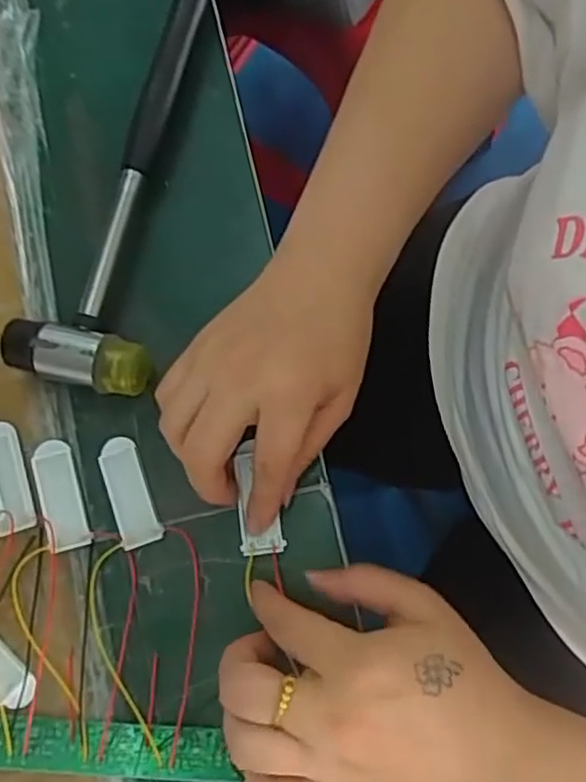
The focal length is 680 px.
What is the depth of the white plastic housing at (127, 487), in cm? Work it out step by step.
Edges: (109, 439), (146, 545)
Actual size ~ 5.7 cm
Size in pixels = sqrt((146 - 109)**2 + (545 - 439)**2) = 112 px
Distance = focal length * actual size / size in pixels = 680 * 5.7 / 112 = 34.6 cm
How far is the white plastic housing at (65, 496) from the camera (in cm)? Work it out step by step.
Edges: (45, 441), (73, 550)
Actual size ~ 5.8 cm
Size in pixels = sqrt((73 - 45)**2 + (550 - 441)**2) = 113 px
Distance = focal length * actual size / size in pixels = 680 * 5.8 / 113 = 34.9 cm
